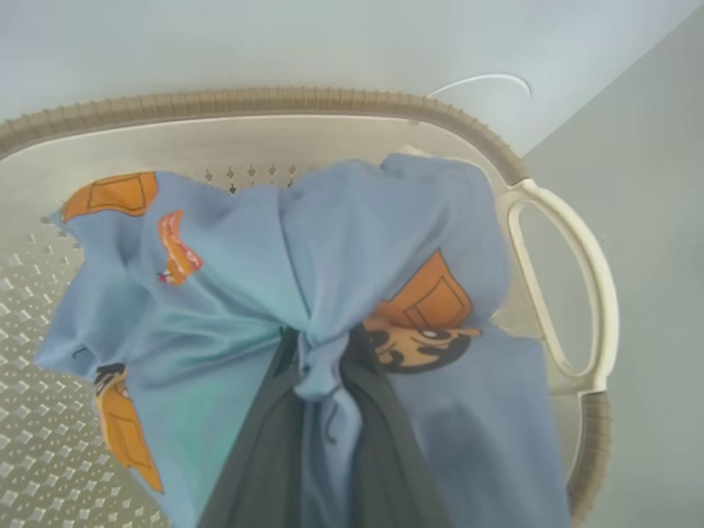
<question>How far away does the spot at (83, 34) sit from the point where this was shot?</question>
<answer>Its depth is about 12.1 centimeters.</answer>
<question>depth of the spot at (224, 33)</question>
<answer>Approximately 13.8 centimeters.</answer>
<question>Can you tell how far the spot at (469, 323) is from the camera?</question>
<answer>About 10.9 centimeters from the camera.</answer>
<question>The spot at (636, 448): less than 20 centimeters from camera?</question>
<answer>No</answer>
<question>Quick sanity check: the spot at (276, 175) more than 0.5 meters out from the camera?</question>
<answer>No</answer>
